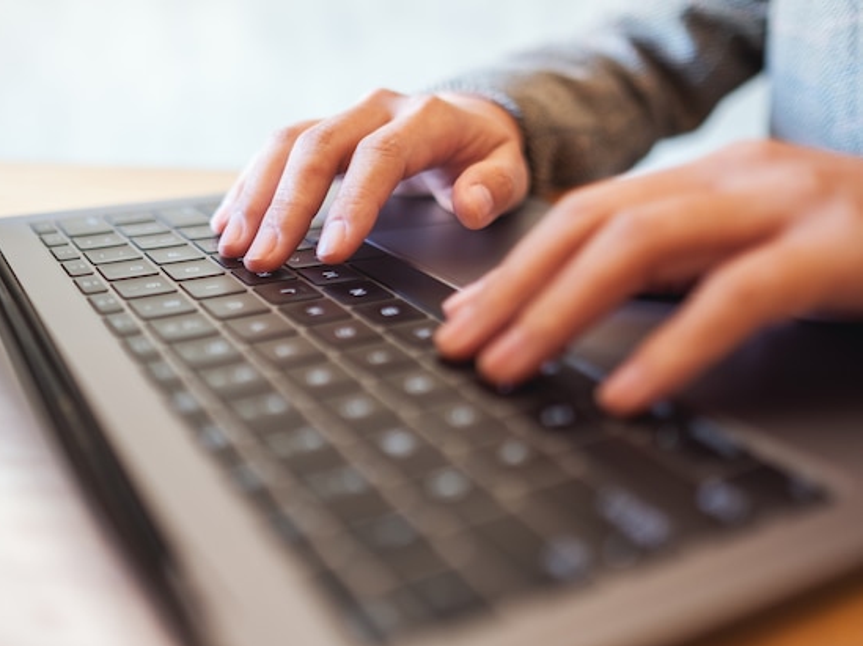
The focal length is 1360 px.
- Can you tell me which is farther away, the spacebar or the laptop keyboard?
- The spacebar.
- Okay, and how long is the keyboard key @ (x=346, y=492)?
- 0.018 metres.
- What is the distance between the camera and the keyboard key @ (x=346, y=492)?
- 0.270 metres.
